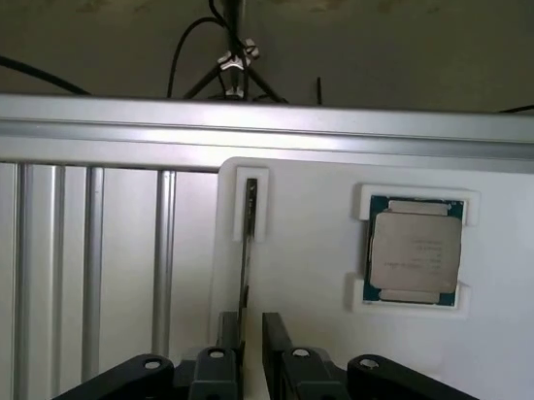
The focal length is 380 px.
**For my lab report, what is the width of the processor chip?**
0.043 m.

**what is distance of the processor chip to the camera**
0.184 m.

